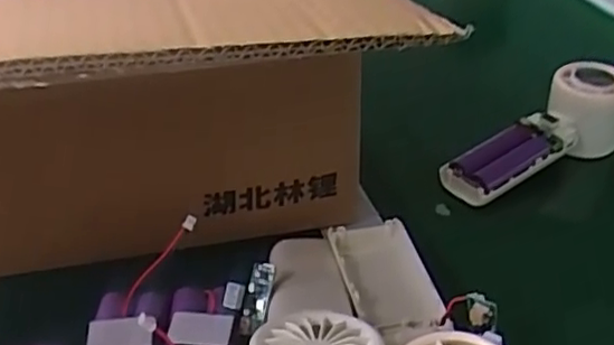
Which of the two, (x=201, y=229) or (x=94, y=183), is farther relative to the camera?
(x=201, y=229)

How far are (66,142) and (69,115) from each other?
0.03 meters

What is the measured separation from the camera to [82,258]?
405mm

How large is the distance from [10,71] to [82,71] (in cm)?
2.2

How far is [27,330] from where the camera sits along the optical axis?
42.8 centimetres

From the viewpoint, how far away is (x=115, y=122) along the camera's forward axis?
0.919 feet

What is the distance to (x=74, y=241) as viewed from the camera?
38.5 centimetres

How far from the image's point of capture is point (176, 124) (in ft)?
0.96

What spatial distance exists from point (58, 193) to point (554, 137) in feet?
1.13

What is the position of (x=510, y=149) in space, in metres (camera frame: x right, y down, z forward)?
(0.142, -0.016, 0.503)

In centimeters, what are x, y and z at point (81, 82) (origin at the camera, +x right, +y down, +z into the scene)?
(-7.6, -3.0, 24.5)

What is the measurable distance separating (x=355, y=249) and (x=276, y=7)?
0.14 metres

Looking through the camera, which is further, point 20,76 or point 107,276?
point 107,276

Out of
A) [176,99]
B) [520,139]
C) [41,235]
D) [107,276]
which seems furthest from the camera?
[520,139]

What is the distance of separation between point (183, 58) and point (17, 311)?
0.25 metres

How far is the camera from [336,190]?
0.43 meters

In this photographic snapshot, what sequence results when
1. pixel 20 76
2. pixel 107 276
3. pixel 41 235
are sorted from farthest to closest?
pixel 107 276 → pixel 41 235 → pixel 20 76

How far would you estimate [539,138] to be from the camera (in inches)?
20.24

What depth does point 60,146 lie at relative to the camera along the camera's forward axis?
297 mm

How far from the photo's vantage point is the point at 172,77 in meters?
0.25

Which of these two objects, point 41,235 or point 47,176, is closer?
point 47,176

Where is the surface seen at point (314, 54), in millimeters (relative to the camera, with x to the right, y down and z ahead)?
(3, -42, 257)

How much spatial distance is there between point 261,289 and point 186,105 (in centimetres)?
12.4
